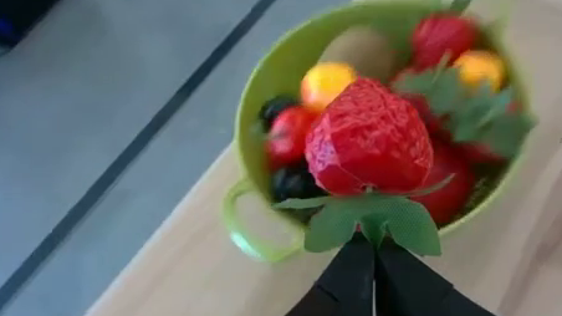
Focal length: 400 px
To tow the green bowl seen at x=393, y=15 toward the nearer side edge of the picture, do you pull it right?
yes
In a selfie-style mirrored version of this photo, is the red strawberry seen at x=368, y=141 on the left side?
yes
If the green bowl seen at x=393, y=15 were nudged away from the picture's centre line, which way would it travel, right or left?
right
